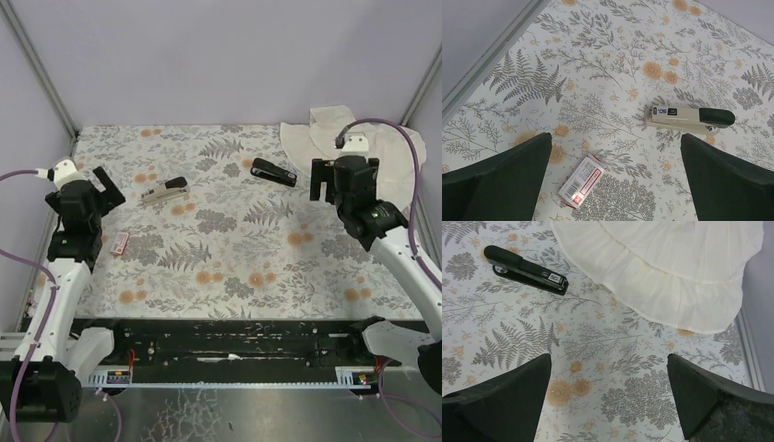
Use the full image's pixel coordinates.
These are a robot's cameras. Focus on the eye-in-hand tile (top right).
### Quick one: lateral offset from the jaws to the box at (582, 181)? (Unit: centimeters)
Left 5.3 centimeters.

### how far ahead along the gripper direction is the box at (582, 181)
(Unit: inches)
1.7 inches.

